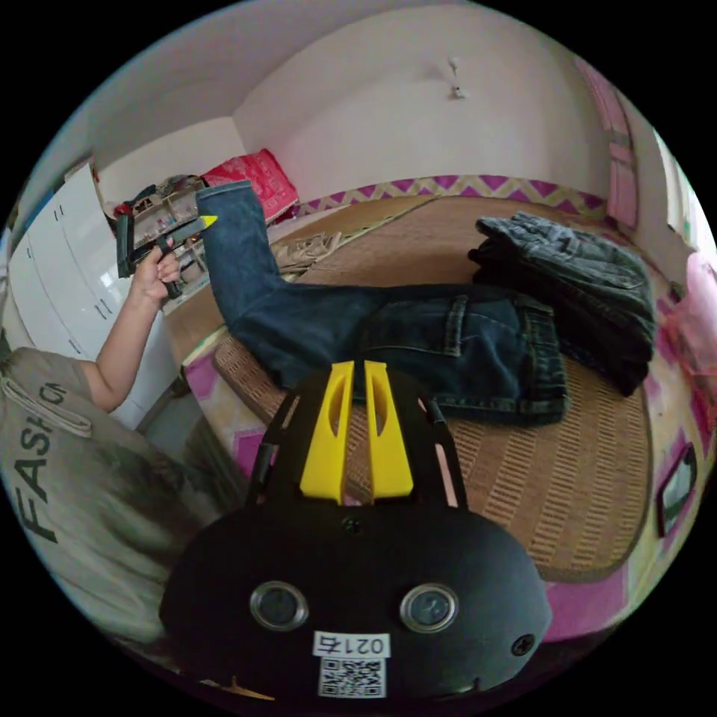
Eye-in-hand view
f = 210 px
Operator: Need depth of the point at (536, 403) from the camera. I need it in centimeters. Reply in plain English.
Robot: The point at (536, 403) sits 21.6cm from the camera.
Operator: Need depth of the point at (414, 285) from the camera. I need it in centimeters. Reply in plain English.
Robot: The point at (414, 285) sits 50.0cm from the camera.
Operator: Need depth of the point at (481, 358) from the camera. I need it in centimeters. Reply in plain English.
Robot: The point at (481, 358) sits 25.3cm from the camera.
